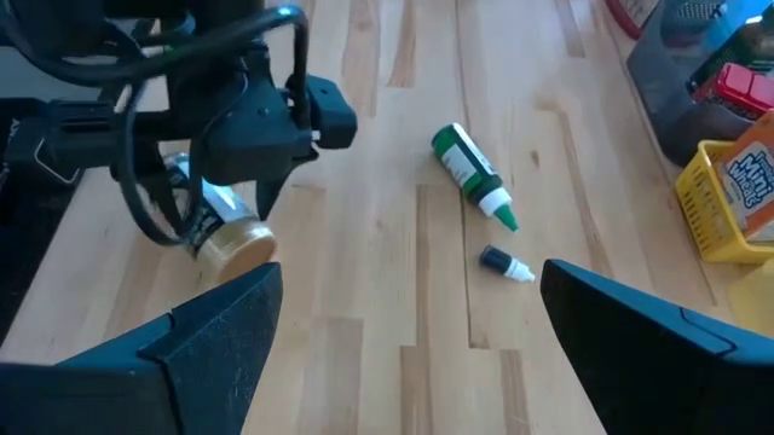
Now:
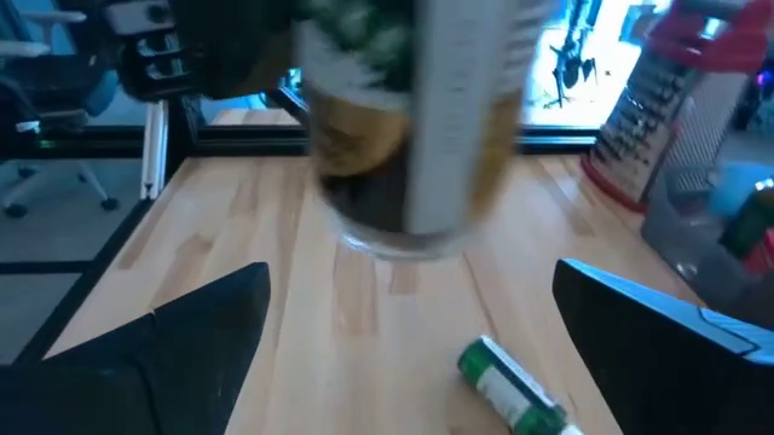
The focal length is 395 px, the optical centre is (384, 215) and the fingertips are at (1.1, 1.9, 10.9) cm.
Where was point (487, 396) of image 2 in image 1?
[448, 166]
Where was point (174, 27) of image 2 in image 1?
out of view
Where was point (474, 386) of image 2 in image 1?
[440, 158]
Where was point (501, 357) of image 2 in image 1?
[464, 139]
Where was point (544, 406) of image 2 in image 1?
[486, 174]
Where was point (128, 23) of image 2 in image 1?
out of view
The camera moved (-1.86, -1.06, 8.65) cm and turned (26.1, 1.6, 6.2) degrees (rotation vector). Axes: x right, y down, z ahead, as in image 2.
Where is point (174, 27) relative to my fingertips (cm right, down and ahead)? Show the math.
Same point in image 1: out of view, so can't triangulate
Depth by eye: about 13.2 cm
Right of the camera = (x - centre x) * depth / focal length = (174 - 384) * 13.2 / 395 = -7.0 cm
Down from the camera = (y - centre y) * depth / focal length = (27 - 215) * 13.2 / 395 = -6.3 cm
From the fingertips = (right, down, depth) - fingertips = (-7.0, -6.3, 13.2) - (1.1, 1.9, 10.9) = (-8.1, -8.2, 2.3) cm
Would the fingertips close on that exact spot? no
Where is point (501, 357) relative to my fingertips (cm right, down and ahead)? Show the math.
Same point in image 1: (464, 139)
Lens distortion: small
With the camera's turn undone = (464, 139) rotated by (-26.1, -1.6, -6.2) degrees = (455, 314)
Disparity in x = 455 - 501 = -46 px
Pixels from centre = 455 - 384 = 71 px
Depth = (focal length * move right - pixels from centre * move ahead) / disparity = (395 * (-1.86) - 71 * 8.65) / (-46) = (-734.7 - 614.15) / (-46) = -1348.85 / (-46) = 29.3 cm
Right of the camera = (x - centre x) * depth / focal length = (501 - 384) * 29.3 / 395 = 8.7 cm
Down from the camera = (y - centre y) * depth / focal length = (357 - 215) * 29.3 / 395 = 10.5 cm
From the fingertips = (right, down, depth) - fingertips = (8.7, 10.5, 29.3) - (1.1, 1.9, 10.9) = (7.6, 8.6, 18.4) cm
Would the fingertips close on that exact spot? no
